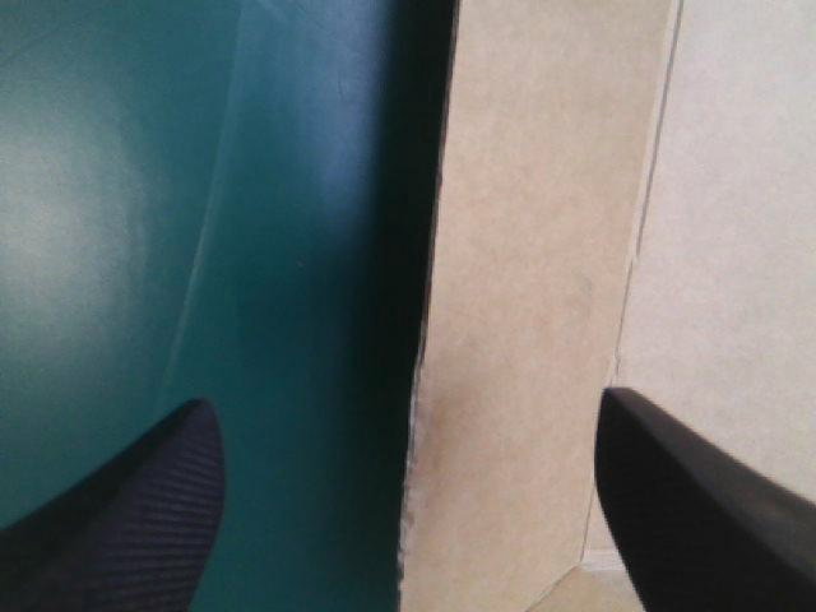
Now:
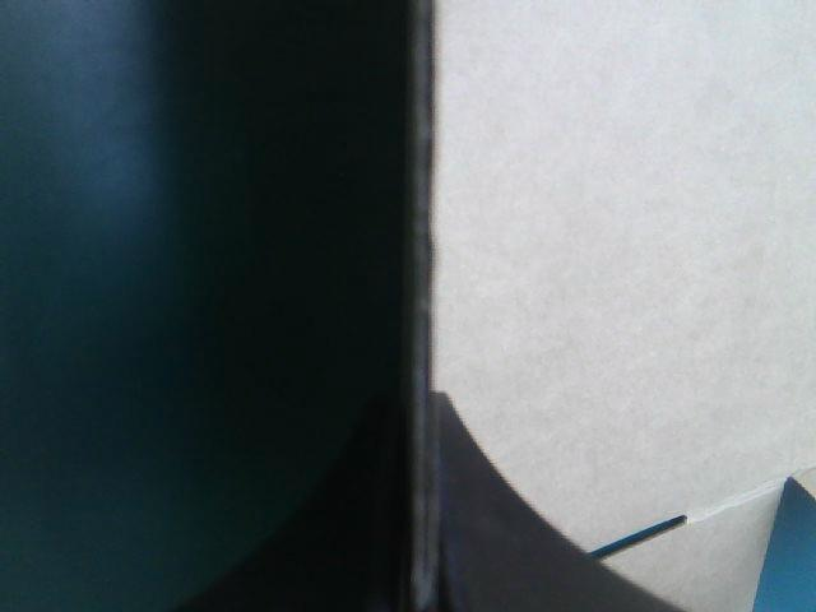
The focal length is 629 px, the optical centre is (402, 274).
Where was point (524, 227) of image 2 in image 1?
[731, 239]
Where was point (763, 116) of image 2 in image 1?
out of view
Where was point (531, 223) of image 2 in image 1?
[737, 237]
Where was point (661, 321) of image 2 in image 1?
out of view
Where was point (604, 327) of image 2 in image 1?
[796, 342]
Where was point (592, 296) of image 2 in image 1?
[787, 311]
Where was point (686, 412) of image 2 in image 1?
out of view
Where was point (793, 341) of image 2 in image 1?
out of view
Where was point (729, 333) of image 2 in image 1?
out of view
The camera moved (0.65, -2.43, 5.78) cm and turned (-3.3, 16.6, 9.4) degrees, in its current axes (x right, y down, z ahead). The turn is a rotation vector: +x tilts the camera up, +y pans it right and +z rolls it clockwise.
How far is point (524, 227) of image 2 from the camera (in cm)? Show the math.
Same point in image 1: (731, 239)
Lens distortion: small
With the camera's turn undone = (731, 239) rotated by (3.3, -16.6, -9.4) degrees = (515, 173)
Parallax in y = 173 - 227 = -54 px
Pixels from centre = 173 - 274 = -101 px
Depth = (focal length × move down - pixels from centre × move ahead) / parallax = (629 × (-2.43) - (-101) × 5.78) / (-54) = (-1528.47 - (-583.78)) / (-54) = -944.69 / (-54) = 17.5 cm
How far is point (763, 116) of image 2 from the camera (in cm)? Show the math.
Same point in image 1: out of view, so can't triangulate
Depth by eye ≈ 21.8 cm
